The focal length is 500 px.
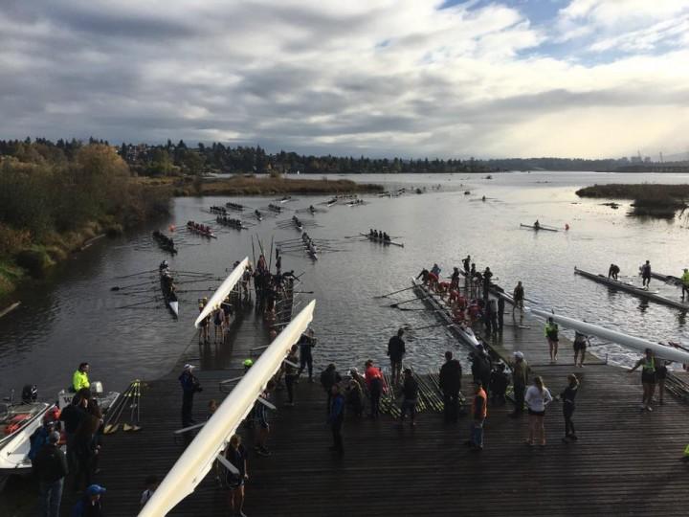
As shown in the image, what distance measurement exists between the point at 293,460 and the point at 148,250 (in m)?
45.6

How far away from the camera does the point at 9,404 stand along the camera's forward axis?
1529 cm

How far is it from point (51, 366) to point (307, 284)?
18.1m

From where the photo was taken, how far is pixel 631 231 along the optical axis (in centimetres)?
6412

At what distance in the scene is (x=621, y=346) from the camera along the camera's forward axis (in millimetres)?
20562

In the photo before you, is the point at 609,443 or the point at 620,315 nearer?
the point at 609,443

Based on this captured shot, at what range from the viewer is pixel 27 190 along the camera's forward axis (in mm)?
42469

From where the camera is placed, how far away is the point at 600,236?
59.7 metres

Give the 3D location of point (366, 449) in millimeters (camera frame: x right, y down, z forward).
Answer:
(529, 4687, 12281)

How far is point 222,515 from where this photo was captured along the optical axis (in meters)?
10.0

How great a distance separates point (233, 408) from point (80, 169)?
66626 millimetres

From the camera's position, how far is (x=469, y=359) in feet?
69.2

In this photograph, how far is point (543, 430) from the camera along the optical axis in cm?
1219

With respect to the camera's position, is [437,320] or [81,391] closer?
[81,391]

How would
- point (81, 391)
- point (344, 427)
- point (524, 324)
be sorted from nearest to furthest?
point (81, 391), point (344, 427), point (524, 324)

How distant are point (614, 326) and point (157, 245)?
46.1 meters

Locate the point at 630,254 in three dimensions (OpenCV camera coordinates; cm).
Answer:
(2743, -41, 4803)

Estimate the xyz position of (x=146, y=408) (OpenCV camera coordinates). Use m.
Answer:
(-5.94, 4.50, 15.04)

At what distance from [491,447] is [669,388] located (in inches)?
281

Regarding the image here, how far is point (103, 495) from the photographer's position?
10750 millimetres

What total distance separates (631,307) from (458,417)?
20732 mm

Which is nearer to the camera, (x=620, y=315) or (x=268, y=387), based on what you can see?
(x=268, y=387)

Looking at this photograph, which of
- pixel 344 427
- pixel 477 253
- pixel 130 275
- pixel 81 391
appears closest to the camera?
pixel 81 391
